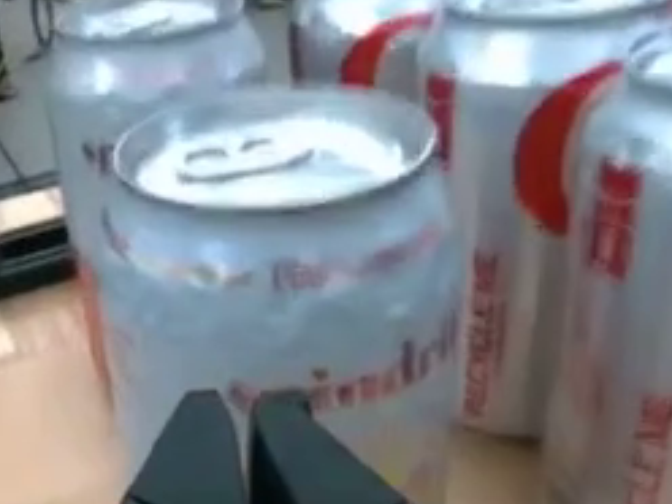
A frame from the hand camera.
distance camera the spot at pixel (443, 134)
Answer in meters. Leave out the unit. 0.228
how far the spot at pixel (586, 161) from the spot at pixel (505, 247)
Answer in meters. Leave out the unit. 0.047
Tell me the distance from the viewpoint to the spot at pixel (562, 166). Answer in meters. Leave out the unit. 0.218
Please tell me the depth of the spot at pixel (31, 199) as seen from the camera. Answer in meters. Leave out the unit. 0.777
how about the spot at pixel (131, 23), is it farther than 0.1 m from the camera yes
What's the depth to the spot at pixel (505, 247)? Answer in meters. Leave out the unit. 0.230
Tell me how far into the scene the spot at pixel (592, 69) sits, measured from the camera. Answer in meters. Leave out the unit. 0.210
